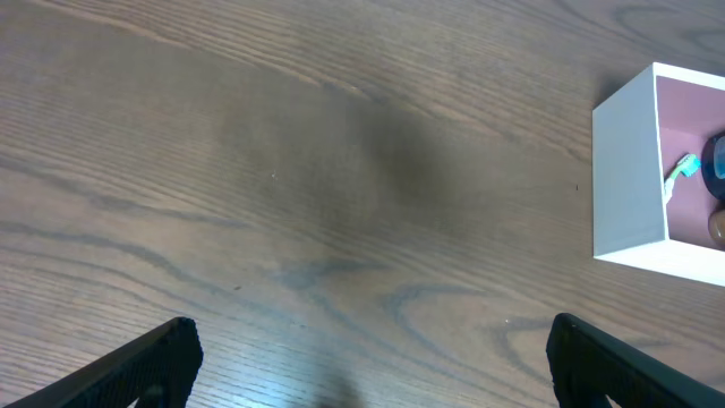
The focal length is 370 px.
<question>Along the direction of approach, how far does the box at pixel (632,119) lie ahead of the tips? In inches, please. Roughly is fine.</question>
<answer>roughly 12 inches</answer>
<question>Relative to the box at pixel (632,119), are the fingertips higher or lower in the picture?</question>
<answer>lower</answer>
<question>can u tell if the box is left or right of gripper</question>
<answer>right</answer>
